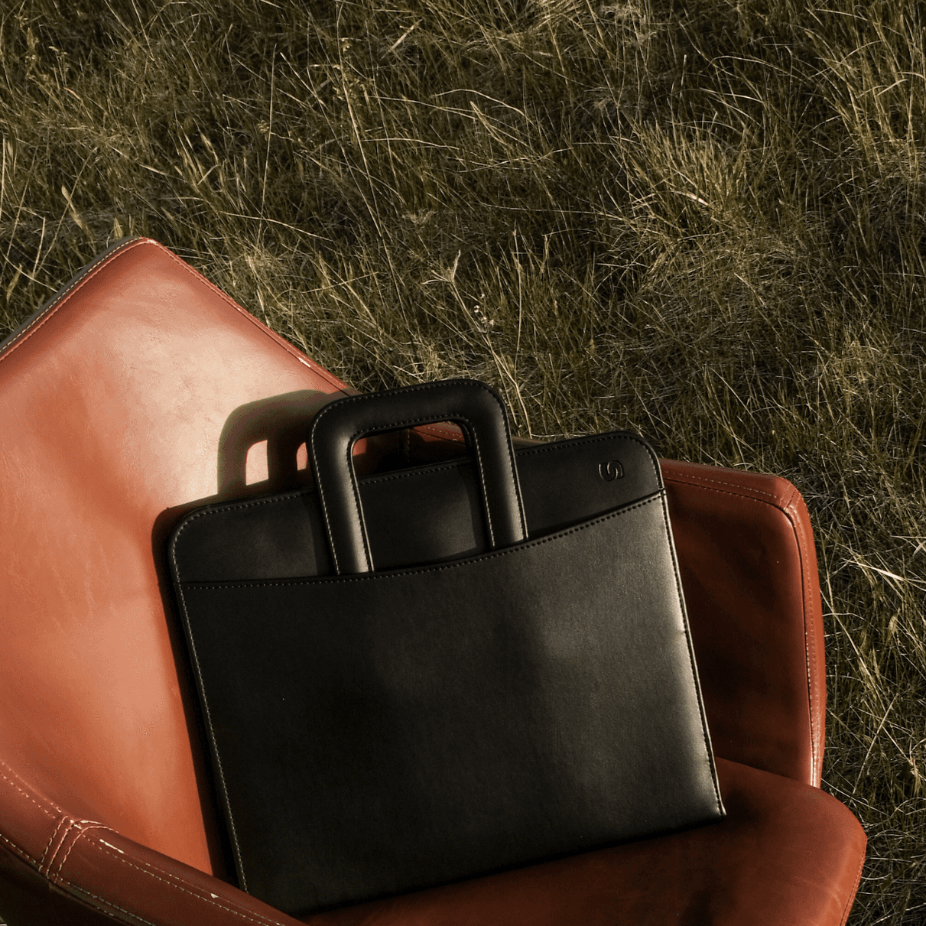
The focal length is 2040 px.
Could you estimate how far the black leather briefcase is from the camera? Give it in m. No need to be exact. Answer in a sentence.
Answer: The black leather briefcase sits about 1.5 metres away.
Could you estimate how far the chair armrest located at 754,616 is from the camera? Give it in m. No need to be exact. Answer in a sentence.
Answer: The chair armrest located at 754,616 sits about 1.6 metres away.
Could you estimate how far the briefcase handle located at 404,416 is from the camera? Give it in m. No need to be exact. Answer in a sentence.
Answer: The briefcase handle located at 404,416 sits about 1.5 metres away.
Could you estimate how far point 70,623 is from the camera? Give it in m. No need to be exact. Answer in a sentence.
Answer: Point 70,623 sits about 1.4 metres away.
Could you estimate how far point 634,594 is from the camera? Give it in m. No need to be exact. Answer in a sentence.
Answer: Point 634,594 sits about 1.5 metres away.
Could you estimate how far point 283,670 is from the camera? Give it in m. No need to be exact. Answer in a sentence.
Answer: Point 283,670 sits about 1.5 metres away.
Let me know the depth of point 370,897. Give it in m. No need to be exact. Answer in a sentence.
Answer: That's 1.5 metres.
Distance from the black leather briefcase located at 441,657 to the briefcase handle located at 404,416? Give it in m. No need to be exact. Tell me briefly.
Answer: Roughly 0.2 metres.
